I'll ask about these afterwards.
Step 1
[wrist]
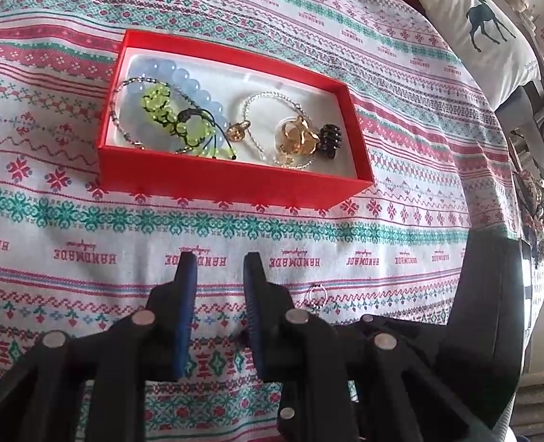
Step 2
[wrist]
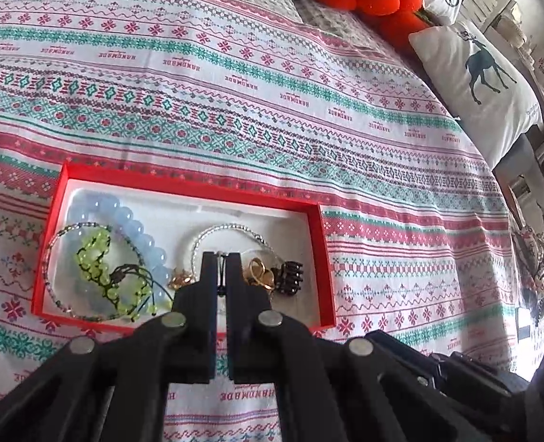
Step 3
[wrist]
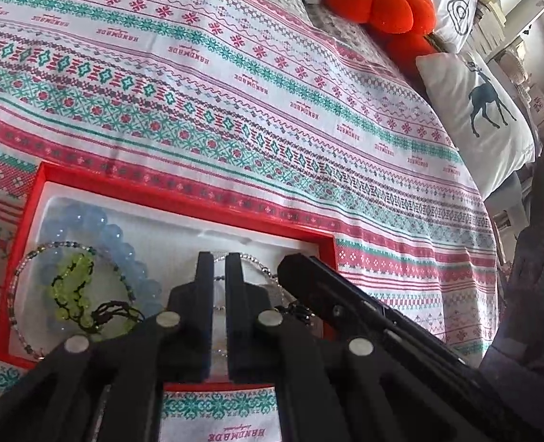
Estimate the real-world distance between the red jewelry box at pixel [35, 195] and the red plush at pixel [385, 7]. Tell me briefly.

It comes to 73.9 cm.

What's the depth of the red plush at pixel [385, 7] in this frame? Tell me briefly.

Somewhere near 51.5 cm.

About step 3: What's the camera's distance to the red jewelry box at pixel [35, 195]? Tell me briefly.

The depth is 9.9 cm.

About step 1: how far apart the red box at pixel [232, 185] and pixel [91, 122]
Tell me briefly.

It's about 11.0 cm.

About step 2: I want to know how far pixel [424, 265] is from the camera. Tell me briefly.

Its depth is about 33.3 cm.

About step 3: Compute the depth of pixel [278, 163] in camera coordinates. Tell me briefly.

The camera is 25.6 cm from pixel [278, 163].

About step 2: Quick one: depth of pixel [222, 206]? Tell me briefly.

Close to 19.3 cm.

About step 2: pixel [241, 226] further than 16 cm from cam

Yes

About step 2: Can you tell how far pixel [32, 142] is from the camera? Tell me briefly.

It's about 16.4 cm away.

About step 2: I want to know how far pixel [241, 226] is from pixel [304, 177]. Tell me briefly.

I get 11.2 cm.

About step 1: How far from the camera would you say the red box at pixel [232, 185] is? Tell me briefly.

Around 17.6 cm.

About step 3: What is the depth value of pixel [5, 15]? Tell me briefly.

12.6 cm.

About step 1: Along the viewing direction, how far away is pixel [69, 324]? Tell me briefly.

I'd say 12.6 cm.

